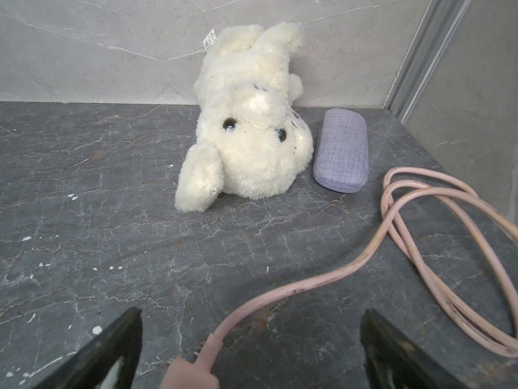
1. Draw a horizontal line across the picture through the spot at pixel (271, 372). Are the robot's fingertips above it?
Yes.
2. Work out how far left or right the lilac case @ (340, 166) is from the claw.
Seen from the wrist camera, the lilac case @ (340, 166) is offset from the fingertips by 3.8 inches right.
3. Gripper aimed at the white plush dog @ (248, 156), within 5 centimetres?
yes
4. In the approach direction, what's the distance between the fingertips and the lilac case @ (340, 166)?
Moving straight along its axis, the tool tip reaches the level of the lilac case @ (340, 166) after 7.0 inches.
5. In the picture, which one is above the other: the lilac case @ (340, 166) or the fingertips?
In the picture, the lilac case @ (340, 166) is above the fingertips.
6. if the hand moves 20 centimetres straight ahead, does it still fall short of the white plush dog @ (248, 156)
no
